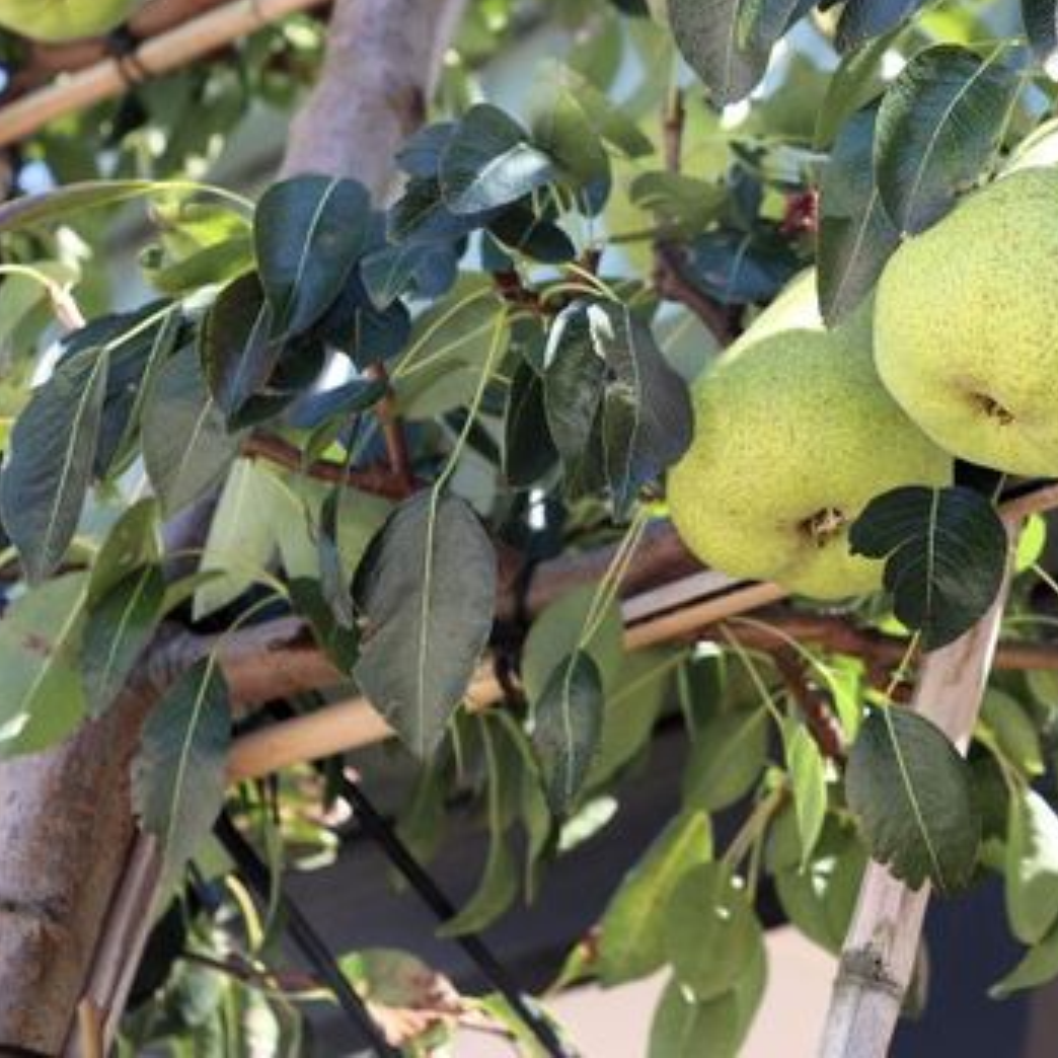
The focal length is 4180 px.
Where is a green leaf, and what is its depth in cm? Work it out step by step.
Position in the image: (427, 615)
Edge pixels: (408, 746), (439, 487)
Size in the image = sqrt((439 - 408)^2 + (746 - 487)^2) = 261 px
Actual size: about 6.6 cm
Depth = focal length * actual size / size in the image = 4180 * 6.6 / 261 = 105.7 cm
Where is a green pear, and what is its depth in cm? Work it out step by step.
Position in the image: (795, 451)
Edge pixels: (770, 579), (810, 275)
Size in the image = sqrt((810 - 770)^2 + (579 - 275)^2) = 307 px
Actual size: about 7.8 cm
Depth = focal length * actual size / size in the image = 4180 * 7.8 / 307 = 106.2 cm
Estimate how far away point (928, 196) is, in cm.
96.1
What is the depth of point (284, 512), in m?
1.228
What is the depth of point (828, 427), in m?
1.052
